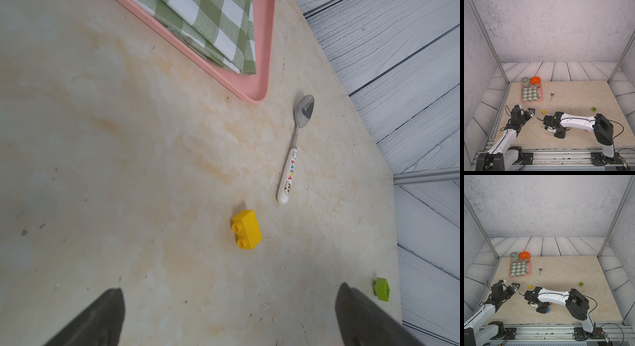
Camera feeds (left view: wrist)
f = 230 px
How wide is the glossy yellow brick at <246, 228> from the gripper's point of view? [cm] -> Approximately 2.6 centimeters.
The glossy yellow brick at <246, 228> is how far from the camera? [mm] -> Approximately 222 millimeters.
